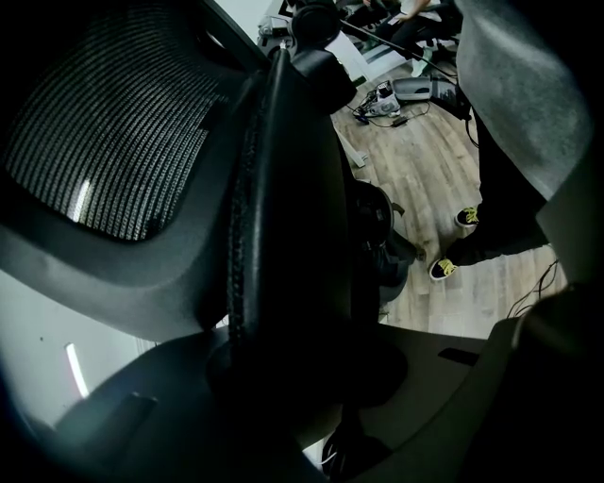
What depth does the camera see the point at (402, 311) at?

about 74.7 cm

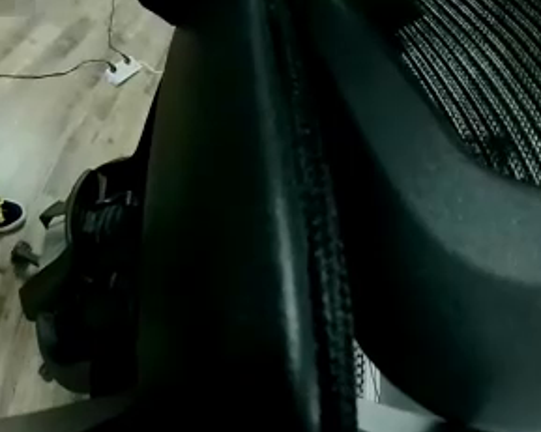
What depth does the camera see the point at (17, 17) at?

about 83.2 cm

